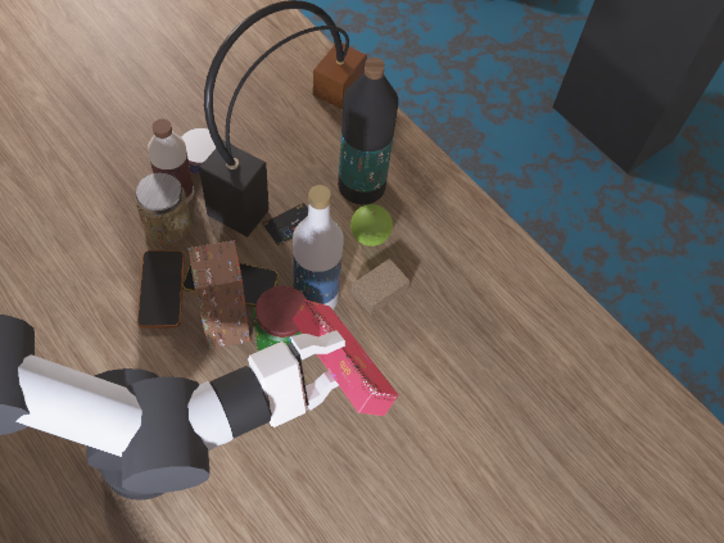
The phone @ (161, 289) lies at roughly 1.40 m from the camera.
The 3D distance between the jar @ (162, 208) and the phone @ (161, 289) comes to 0.14 m.
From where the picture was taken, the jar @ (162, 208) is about 1.36 m away.
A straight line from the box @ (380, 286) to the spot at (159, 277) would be 0.37 m long.
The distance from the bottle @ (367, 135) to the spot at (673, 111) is 1.37 m.
